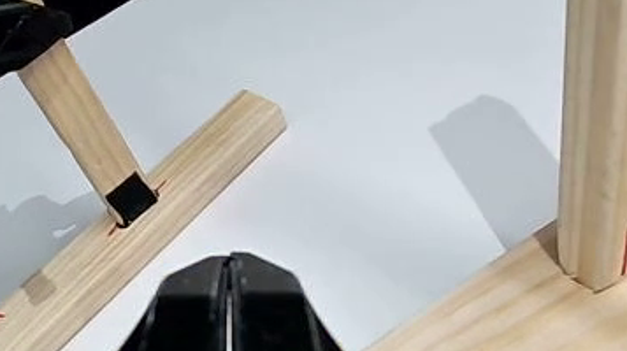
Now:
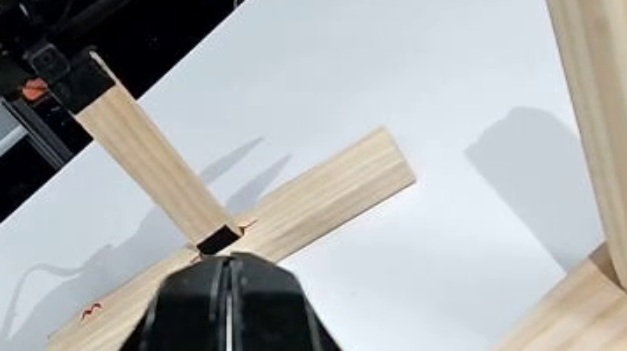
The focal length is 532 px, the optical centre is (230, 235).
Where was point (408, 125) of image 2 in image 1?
[379, 93]
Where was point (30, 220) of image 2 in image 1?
out of view
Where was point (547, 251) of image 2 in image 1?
[489, 227]
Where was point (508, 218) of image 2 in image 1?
[460, 194]
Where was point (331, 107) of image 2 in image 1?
[306, 63]
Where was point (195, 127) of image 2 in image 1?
[162, 56]
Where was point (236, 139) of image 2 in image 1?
[204, 76]
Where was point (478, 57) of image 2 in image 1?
[455, 41]
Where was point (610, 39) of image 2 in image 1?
[618, 24]
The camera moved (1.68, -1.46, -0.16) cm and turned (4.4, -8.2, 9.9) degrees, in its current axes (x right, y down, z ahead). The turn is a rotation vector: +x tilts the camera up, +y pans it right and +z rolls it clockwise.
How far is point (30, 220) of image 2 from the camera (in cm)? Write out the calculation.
Same point in image 1: out of view, so can't triangulate
Depth ≈ 52.1 cm
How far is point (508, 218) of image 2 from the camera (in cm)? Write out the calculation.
Same point in image 1: (460, 194)
Lens distortion: small
Corrected for the turn = (460, 194) rotated by (-4.4, 8.2, -9.9) degrees = (547, 185)
Disparity in x = 547 − 508 = 39 px
Pixels from centre = 547 − 230 = 317 px
Depth = (focal length × move right − pixels from centre × move ahead) / disparity = (532 × 1.68 − 317 × (-0.16)) / 39 = (893.76 − (-50.72)) / 39 = 944.48 / 39 = 24.2 cm
